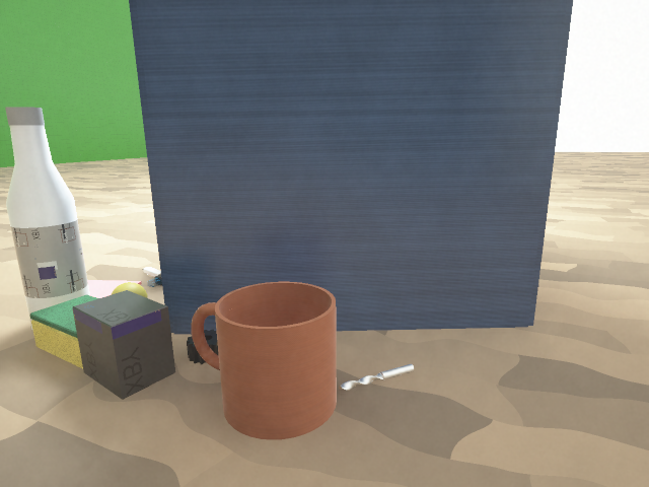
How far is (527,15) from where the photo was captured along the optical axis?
1.208 ft

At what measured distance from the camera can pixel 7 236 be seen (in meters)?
0.887

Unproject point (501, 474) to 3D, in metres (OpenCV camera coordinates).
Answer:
(0.108, 0.140, 0.254)

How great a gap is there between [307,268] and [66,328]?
22.5 centimetres

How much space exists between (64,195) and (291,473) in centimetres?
36.2

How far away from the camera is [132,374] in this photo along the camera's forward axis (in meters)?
0.334

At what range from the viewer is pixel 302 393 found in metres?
0.281

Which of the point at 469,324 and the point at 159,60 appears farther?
the point at 469,324

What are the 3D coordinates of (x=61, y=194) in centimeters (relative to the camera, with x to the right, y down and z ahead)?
(-27.2, -5.1, 43.1)

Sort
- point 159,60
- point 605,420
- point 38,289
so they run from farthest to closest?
point 38,289, point 159,60, point 605,420

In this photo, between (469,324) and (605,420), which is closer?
(605,420)

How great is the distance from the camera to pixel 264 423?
0.927 feet

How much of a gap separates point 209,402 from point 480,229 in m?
0.295

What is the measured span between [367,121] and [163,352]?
10.77 inches

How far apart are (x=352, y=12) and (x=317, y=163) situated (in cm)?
13.4

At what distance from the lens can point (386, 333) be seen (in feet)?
1.428

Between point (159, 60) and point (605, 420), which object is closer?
point (605, 420)

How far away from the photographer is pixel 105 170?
8.524 ft

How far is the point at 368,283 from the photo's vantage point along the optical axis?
0.429 metres

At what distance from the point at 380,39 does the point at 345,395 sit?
306mm

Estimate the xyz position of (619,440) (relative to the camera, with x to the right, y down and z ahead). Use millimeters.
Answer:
(197, 132, 280)

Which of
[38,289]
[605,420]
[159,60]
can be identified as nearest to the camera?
[605,420]

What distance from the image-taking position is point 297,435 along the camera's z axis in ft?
0.944
